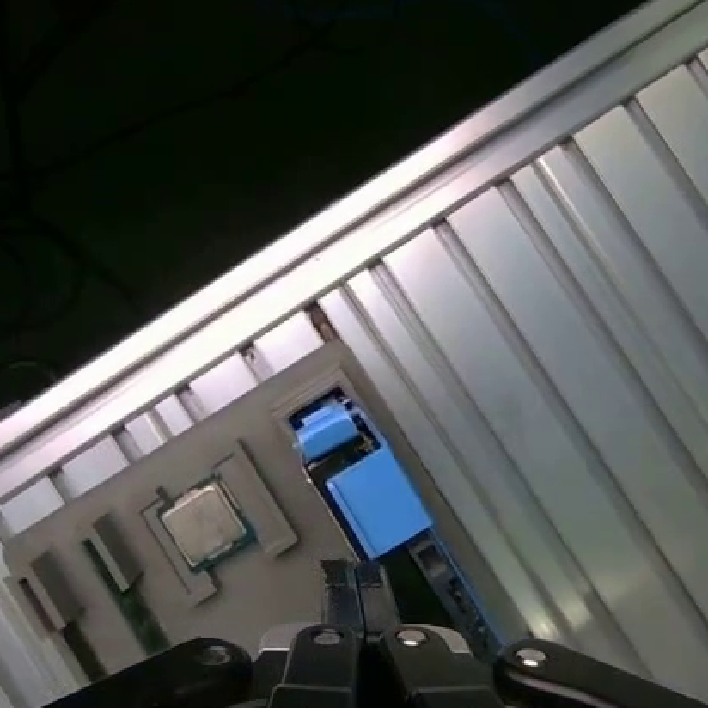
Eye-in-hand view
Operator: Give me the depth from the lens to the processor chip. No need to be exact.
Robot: Roughly 13 inches
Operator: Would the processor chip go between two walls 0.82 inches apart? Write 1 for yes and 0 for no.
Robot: 0
